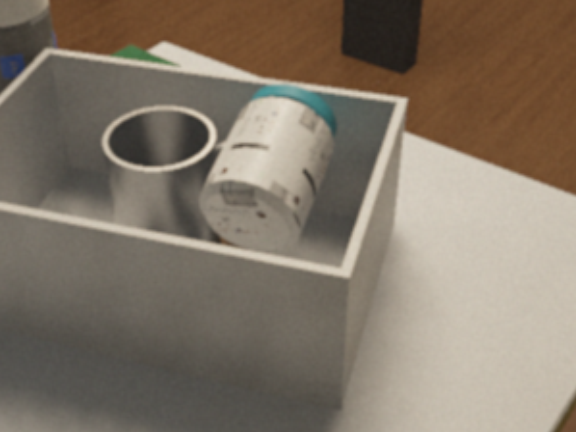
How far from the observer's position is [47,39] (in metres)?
0.730

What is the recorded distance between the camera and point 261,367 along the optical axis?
0.590 m

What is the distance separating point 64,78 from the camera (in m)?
0.735

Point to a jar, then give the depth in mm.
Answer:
(270, 168), 577 mm

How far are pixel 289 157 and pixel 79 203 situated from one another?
0.814 ft

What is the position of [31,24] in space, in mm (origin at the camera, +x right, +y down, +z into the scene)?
(-208, -155, 707)

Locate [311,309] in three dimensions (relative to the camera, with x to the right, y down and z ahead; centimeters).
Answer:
(1.4, 5.6, 54.3)

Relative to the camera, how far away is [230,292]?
55.4 centimetres

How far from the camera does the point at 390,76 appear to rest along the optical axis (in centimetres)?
238.9

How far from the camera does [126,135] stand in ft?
2.196

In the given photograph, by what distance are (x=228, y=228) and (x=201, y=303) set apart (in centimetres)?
6.2

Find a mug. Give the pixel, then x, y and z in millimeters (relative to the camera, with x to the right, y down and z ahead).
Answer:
(162, 188), at (-88, -20, 620)

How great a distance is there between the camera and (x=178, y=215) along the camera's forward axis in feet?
2.096

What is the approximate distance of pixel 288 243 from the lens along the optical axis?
0.599 metres
